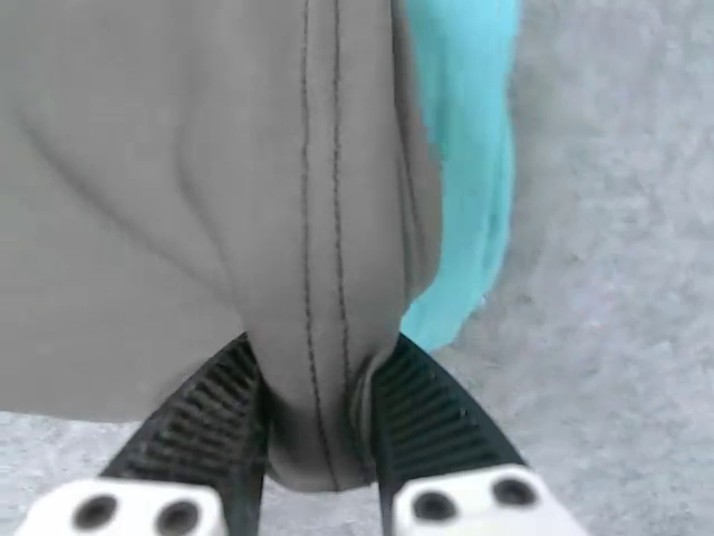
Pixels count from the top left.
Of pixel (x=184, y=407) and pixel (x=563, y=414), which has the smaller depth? pixel (x=184, y=407)
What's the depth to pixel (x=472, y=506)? 7.4cm
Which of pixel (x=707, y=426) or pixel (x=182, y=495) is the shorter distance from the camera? pixel (x=182, y=495)
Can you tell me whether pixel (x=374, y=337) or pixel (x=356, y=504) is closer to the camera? pixel (x=374, y=337)
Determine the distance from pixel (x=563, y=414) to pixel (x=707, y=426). 7.8cm
